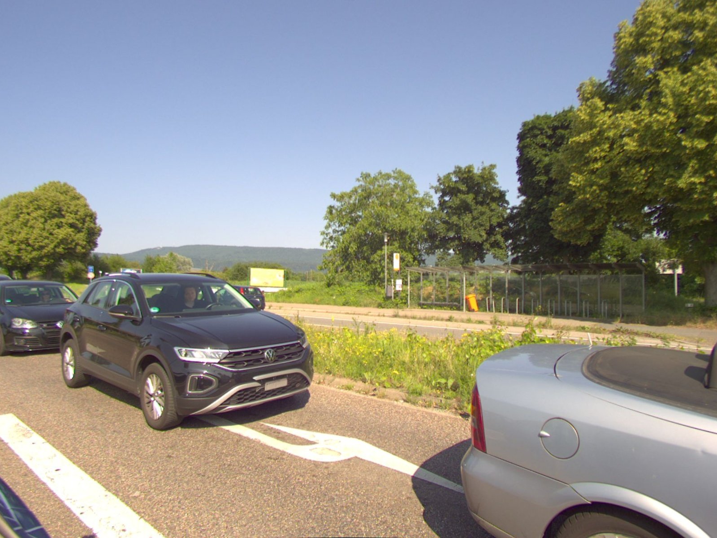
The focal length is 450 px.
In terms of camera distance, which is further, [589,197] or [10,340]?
[589,197]

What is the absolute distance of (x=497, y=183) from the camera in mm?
31802

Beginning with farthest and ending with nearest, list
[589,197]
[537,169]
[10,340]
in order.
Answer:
1. [537,169]
2. [589,197]
3. [10,340]

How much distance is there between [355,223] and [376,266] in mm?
5400

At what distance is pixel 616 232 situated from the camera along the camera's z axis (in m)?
33.8

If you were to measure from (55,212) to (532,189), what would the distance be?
68986 millimetres

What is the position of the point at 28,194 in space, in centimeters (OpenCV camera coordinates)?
(-5225, -1149, 7025)

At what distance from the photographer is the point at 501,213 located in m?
31.2

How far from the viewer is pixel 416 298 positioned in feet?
94.8

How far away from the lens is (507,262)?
32.0 metres

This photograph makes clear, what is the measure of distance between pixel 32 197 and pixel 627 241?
7718cm

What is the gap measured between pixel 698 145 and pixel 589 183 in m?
4.71

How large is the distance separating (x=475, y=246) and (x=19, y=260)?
67047mm

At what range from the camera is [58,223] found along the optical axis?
67651 mm

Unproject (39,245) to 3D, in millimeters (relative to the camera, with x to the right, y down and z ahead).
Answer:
(-46058, -3347, 63958)

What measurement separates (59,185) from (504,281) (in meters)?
73.8

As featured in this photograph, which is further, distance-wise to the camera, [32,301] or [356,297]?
[356,297]

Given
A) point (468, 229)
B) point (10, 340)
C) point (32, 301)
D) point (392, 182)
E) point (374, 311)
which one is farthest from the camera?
point (392, 182)

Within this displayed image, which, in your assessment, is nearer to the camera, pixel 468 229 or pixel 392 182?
pixel 468 229

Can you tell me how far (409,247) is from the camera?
3448 centimetres

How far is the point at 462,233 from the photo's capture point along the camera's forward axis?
31.5m

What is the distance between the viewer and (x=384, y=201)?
34.0 m

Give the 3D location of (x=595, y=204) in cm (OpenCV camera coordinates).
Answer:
(1001, -263, 1895)
